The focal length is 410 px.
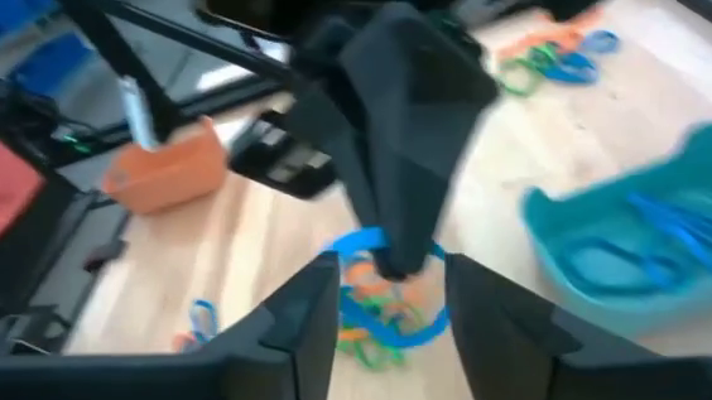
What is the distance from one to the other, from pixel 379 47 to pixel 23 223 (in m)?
2.555

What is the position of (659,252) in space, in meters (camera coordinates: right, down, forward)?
(0.204, 0.036, 0.273)

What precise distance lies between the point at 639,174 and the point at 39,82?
12.498 ft

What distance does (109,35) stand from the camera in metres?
0.580

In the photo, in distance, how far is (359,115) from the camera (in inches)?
6.11

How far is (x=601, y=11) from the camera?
511 millimetres

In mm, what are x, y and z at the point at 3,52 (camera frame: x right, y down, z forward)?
(-2571, -1075, 2955)

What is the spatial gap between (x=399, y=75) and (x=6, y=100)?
78.6 cm

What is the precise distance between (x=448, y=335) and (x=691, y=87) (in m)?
0.328

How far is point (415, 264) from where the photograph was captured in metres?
0.124

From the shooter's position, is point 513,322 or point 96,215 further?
point 96,215

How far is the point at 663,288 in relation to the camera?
0.841 feet

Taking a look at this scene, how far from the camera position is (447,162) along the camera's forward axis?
13.9 cm

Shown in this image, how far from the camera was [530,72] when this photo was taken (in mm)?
474

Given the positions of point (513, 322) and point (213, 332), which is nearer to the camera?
point (513, 322)

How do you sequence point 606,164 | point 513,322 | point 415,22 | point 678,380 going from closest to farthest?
point 678,380 < point 513,322 < point 415,22 < point 606,164

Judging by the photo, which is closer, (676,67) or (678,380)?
(678,380)

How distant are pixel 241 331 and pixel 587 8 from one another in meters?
0.156

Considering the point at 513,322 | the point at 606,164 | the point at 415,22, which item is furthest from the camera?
the point at 606,164

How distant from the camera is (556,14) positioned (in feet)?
0.489

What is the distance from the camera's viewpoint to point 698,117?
13.82 inches

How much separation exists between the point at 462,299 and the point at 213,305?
13.73 inches

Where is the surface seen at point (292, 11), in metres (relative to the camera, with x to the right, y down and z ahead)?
(-0.025, -0.074, 0.161)
